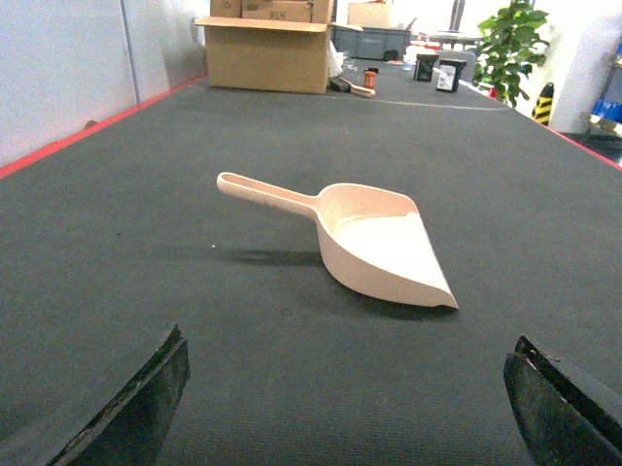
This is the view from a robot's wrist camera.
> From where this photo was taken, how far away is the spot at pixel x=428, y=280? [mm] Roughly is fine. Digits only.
451
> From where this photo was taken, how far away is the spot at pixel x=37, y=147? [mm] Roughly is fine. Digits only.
889
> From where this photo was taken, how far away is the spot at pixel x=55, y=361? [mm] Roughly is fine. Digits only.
343
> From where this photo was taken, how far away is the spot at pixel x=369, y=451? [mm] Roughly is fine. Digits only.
291
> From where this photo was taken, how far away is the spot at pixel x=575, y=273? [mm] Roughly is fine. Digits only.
485
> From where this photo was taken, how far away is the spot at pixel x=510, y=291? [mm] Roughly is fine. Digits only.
448
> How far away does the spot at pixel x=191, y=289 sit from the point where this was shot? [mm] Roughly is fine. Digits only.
442
